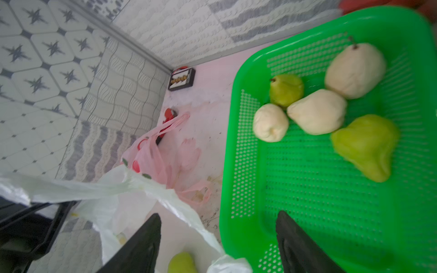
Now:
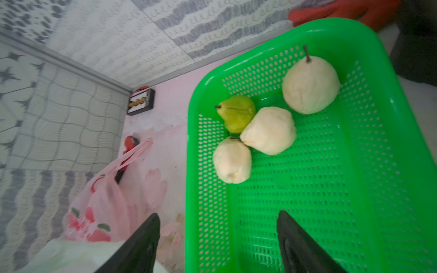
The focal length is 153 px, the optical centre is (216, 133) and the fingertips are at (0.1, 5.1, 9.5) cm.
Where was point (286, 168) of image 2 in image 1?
[316, 145]
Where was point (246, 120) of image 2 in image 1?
[296, 96]
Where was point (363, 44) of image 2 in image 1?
[413, 32]
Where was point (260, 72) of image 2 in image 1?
[304, 55]
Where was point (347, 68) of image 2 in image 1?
[394, 55]
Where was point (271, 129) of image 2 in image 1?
[320, 110]
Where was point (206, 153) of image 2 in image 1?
[244, 124]
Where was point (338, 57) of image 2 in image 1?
[386, 45]
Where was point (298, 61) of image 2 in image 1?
[344, 47]
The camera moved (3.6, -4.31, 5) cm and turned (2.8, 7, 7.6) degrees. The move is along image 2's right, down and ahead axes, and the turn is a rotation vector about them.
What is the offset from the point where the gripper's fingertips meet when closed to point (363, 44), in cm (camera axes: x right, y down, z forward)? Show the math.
Match in image 1: (413, 32)
Lens distortion: small, but non-square pixels can throw off triangulation
Depth: about 16.4 cm
Right of the camera: about 15.8 cm
Down from the camera: about -9.0 cm
From the fingertips = (right, down, depth) - fingertips = (15.8, -9.0, 16.4) - (0.1, 5.1, 9.5) = (15.7, -14.1, 6.9) cm
Is that point where the fingertips would close? no
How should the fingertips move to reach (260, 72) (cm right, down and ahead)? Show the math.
Match in image 1: (304, 55)
Lens distortion: small, but non-square pixels can throw off triangulation
Depth: about 25.8 cm
Right of the camera: about 7.4 cm
Down from the camera: about -9.6 cm
From the fingertips = (right, down, depth) - fingertips = (7.4, -9.6, 25.8) - (0.1, 5.1, 9.5) = (7.3, -14.7, 16.3) cm
Is that point where the fingertips would close? no
